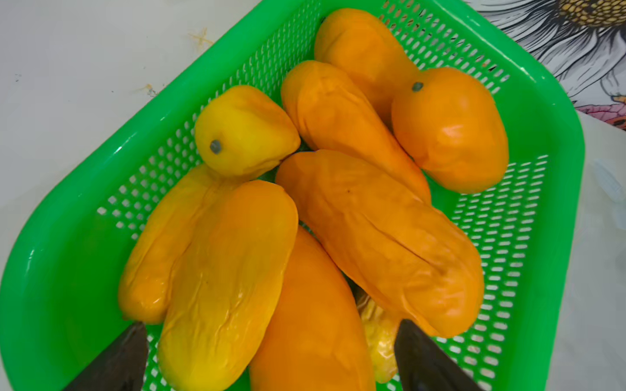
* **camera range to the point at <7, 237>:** 0.182 m
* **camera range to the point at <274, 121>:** 0.181 m
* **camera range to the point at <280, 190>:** 0.161 m
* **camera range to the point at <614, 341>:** 0.359 m
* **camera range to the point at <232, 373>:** 0.152 m
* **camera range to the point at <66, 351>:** 0.116 m
